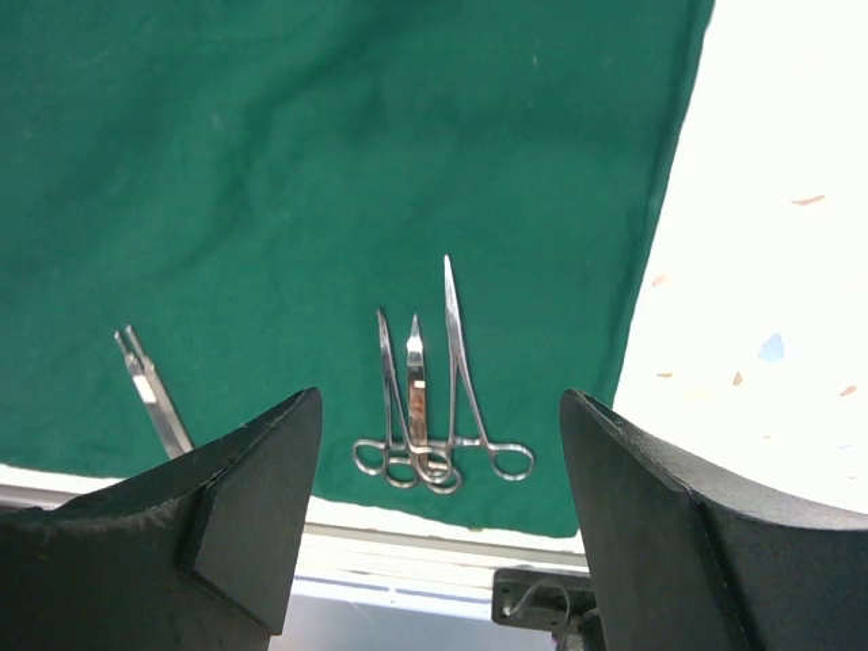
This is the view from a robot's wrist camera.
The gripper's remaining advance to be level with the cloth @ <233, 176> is 0.129 meters.
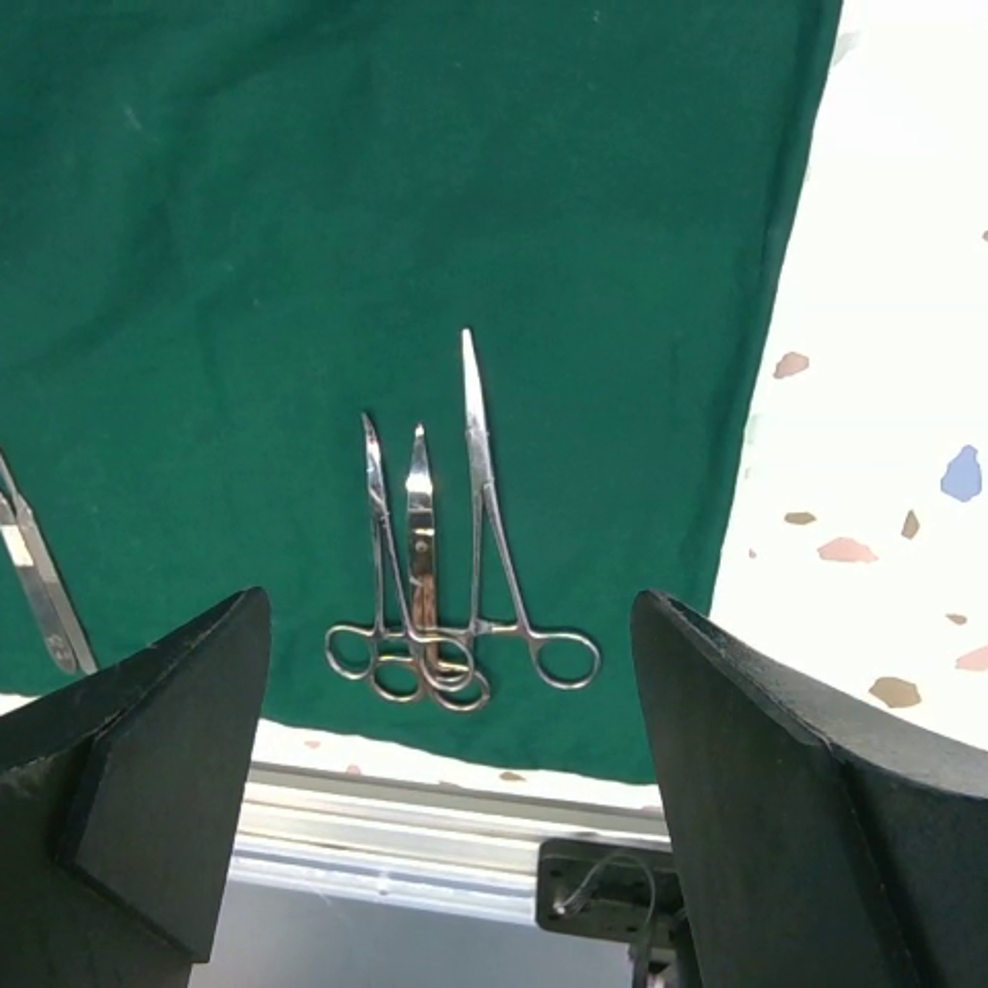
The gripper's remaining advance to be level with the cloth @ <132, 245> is 0.148 meters.
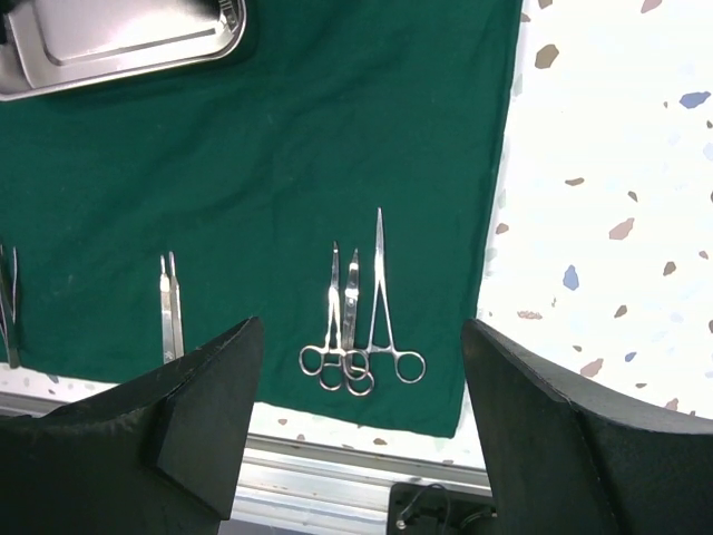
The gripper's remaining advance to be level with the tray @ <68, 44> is 0.313 meters.
